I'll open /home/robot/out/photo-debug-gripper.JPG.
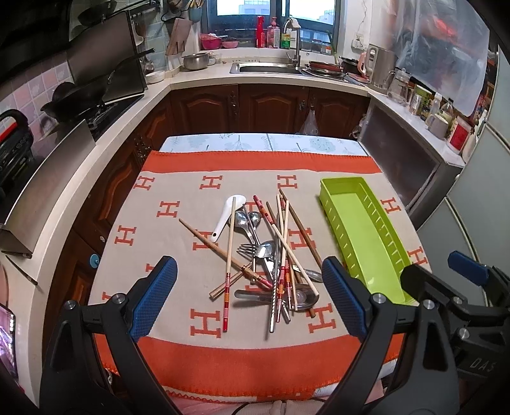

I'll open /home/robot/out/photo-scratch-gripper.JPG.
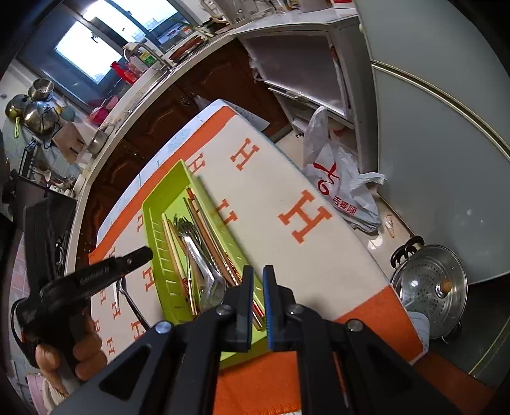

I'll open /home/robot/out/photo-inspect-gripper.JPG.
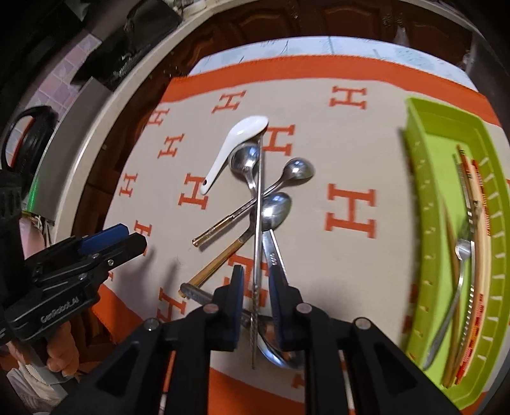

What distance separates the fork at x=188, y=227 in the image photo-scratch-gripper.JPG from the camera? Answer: 28 centimeters
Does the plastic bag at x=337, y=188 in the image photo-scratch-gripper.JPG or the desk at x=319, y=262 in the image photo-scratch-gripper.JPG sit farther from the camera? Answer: The plastic bag
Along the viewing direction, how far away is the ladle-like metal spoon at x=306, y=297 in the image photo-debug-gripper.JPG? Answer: 26 centimeters
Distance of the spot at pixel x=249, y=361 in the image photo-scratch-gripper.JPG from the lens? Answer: 17 centimeters
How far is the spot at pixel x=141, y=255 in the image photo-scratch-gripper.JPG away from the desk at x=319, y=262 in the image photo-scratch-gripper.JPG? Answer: 20 centimeters
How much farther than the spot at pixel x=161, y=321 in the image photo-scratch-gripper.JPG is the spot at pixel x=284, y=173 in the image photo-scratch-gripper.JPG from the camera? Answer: 17 centimeters
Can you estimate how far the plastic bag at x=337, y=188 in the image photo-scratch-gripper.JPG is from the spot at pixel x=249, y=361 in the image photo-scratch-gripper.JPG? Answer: 72 centimeters
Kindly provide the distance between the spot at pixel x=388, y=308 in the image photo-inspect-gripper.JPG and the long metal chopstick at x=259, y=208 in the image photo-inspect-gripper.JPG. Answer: 15 centimeters
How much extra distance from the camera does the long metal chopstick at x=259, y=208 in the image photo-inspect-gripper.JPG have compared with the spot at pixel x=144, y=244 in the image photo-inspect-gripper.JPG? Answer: 3 centimeters
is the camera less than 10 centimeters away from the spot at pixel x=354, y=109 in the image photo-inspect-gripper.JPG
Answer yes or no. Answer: No
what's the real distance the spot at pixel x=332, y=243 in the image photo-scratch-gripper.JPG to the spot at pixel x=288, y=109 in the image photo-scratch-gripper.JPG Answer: 104 centimeters
